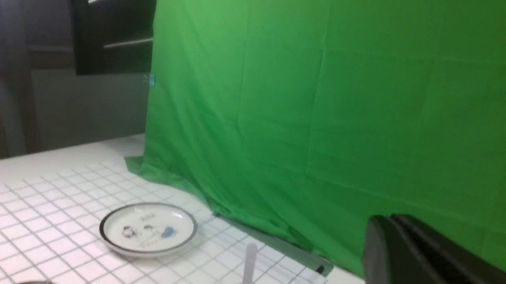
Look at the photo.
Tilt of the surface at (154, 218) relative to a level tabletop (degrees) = 3
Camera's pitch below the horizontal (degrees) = 18
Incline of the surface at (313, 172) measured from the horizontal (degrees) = 87
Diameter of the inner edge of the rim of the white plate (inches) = 6.9
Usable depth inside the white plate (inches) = 0.6
